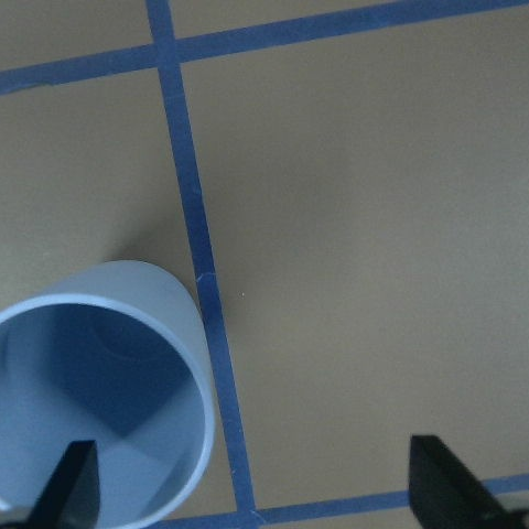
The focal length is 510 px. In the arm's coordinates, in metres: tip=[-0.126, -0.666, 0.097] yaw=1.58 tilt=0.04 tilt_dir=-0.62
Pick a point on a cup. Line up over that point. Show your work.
Cup: at (98, 358)
Going straight down, the gripper lands at: (241, 353)
Error right in the picture ≈ -0.069 m
Error up in the picture ≈ 0.002 m
Picture right, in the arm's axes = (cos(yaw), sin(yaw)) = (cos(1.58), sin(1.58)) = (-0.009, 1.000)
Picture up, in the arm's axes = (-sin(yaw), cos(yaw)) = (-1.000, -0.009)
Move = error right · picture right + error up · picture up = -0.069 · (-0.009, 1.000) + 0.002 · (-1.000, -0.009) = (-0.001, -0.069) m
Target = tip + move = (-0.126, -0.666) + (-0.001, -0.069) = (-0.127, -0.735) m
Distance to move = √((-0.001)² + (-0.069)²) = 0.069 m
Lined up already (within 0.02 m)? 0.069 ≥ 0.02, so no
